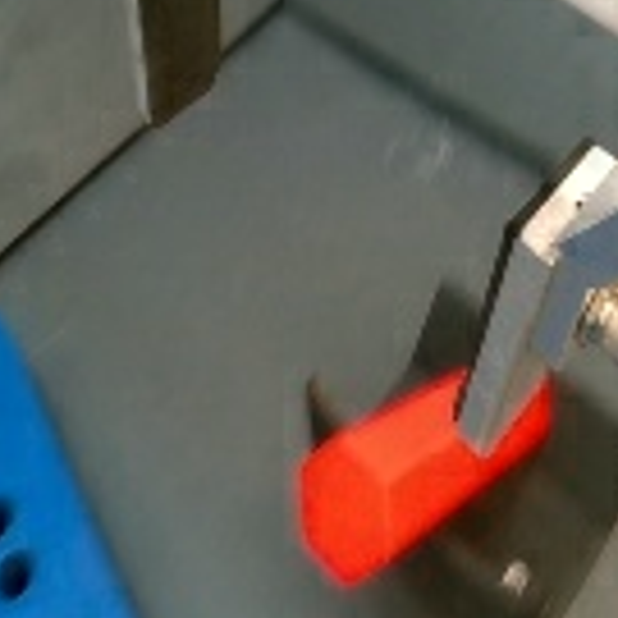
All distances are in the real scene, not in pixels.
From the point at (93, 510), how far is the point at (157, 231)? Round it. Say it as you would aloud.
Sixteen centimetres.
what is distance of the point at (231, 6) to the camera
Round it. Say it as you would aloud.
Fifty-six centimetres.
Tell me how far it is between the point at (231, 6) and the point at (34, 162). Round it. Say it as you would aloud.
Eighteen centimetres.
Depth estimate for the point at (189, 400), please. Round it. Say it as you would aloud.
Forty-one centimetres.
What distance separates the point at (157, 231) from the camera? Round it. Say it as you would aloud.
Forty-eight centimetres.
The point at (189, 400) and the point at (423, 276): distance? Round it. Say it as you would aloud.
Fifteen centimetres.
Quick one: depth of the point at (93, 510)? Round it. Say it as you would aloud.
Thirty-eight centimetres.
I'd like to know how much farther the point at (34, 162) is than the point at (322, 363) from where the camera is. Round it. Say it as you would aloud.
Seven centimetres.
